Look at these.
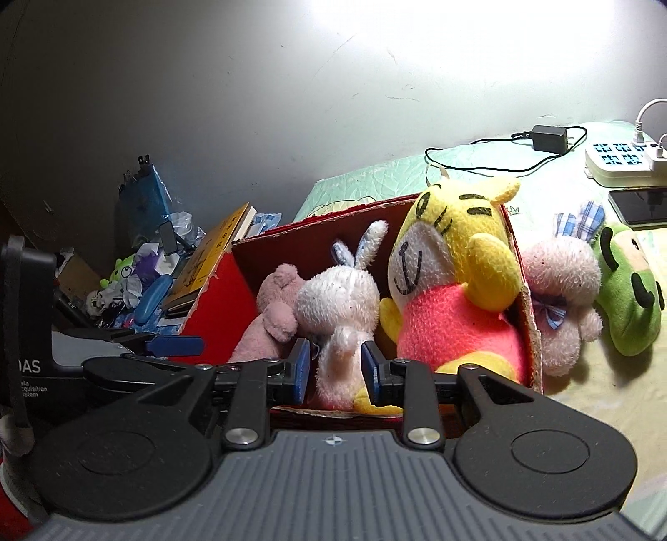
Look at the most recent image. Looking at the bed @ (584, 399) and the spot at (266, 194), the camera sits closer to the bed @ (584, 399).
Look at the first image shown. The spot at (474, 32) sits 0.392 metres from the camera.
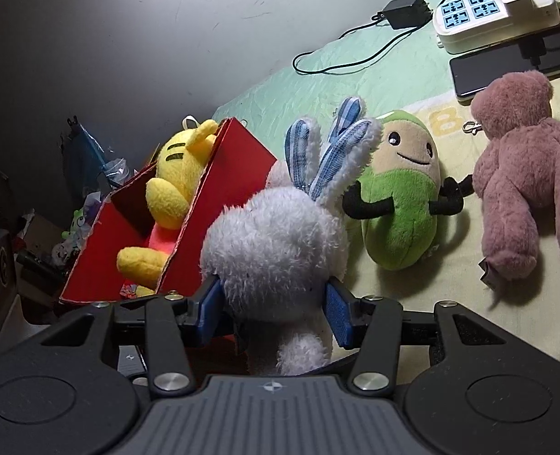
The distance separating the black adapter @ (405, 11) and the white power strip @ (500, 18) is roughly 0.184 metres.
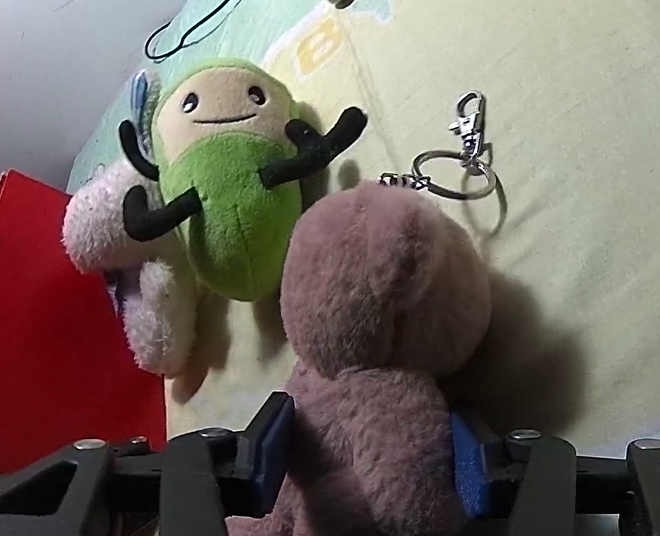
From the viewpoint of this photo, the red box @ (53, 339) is 0.295 metres away.
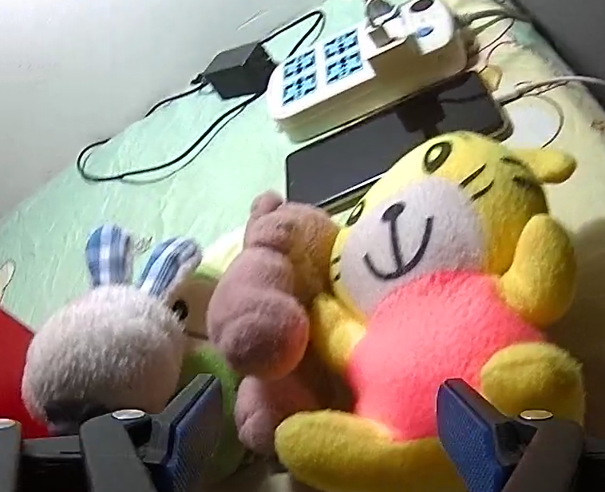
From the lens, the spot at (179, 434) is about 0.098 metres away.
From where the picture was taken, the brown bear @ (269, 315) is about 0.243 metres away.
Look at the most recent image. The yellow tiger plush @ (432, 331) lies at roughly 0.228 metres from the camera.
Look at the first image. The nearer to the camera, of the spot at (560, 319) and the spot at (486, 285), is the spot at (486, 285).
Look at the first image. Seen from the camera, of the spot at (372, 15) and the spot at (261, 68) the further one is the spot at (261, 68).
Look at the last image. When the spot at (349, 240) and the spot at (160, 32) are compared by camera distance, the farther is the spot at (160, 32).
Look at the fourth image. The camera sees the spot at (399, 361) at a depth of 0.231 metres.
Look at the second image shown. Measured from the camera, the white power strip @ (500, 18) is 0.262 metres away.
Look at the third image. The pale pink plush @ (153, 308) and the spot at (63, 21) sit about 0.539 metres from each other.
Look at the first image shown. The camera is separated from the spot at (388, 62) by 0.483 metres.
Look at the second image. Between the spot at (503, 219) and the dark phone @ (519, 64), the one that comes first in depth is the spot at (503, 219).
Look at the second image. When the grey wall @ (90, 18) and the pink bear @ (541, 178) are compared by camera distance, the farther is the grey wall.
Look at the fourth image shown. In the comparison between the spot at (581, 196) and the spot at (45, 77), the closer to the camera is the spot at (581, 196).
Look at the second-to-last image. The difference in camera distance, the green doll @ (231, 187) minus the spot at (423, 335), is 0.107 metres.
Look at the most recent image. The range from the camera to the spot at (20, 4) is 0.590 metres.
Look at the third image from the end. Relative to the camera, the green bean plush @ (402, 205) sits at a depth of 0.221 metres.
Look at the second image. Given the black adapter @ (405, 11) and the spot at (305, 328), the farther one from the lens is the black adapter @ (405, 11).
